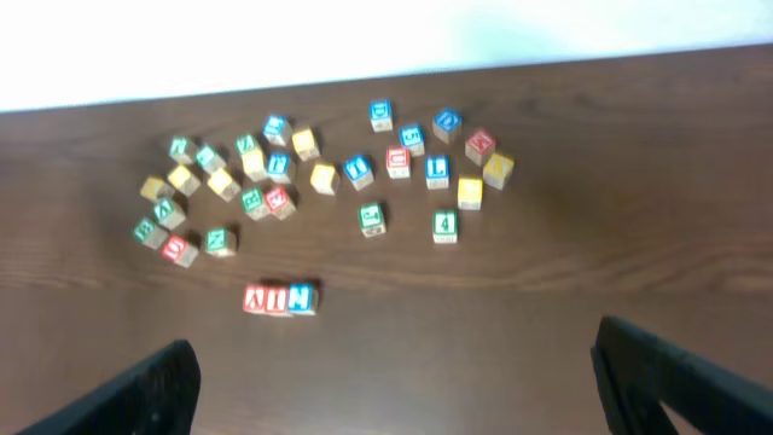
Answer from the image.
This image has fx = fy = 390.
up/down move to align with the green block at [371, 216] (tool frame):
down: 5.7 inches
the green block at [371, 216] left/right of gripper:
left
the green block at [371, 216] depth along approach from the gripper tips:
15.7 inches
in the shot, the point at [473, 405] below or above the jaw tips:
below
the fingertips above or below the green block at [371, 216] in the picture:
below
